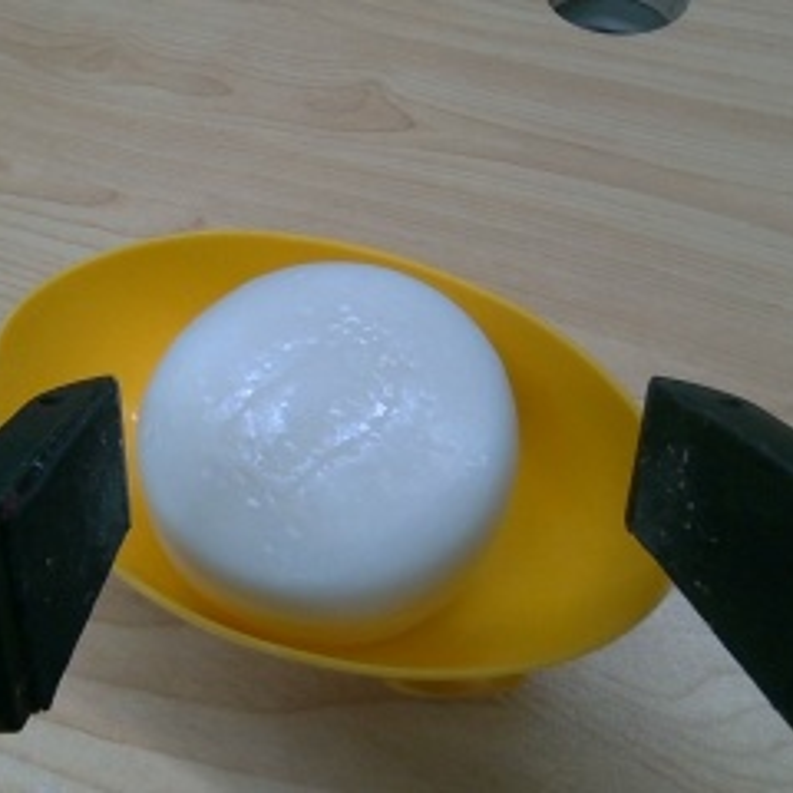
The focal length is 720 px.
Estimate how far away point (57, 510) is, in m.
0.076
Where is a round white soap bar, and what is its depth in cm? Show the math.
Position in the image: (328, 411)
Opposite edges: (221, 605), (432, 289)
Span in pixels = sqrt((432 - 221)^2 + (605 - 289)^2) = 380 px
True span: about 6.5 cm
Depth = focal length * true span / span in pixels = 720 * 6.5 / 380 = 12.3 cm
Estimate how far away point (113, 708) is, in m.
0.158
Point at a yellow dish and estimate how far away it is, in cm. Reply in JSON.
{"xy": [566, 586], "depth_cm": 12.1}
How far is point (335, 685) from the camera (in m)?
0.156
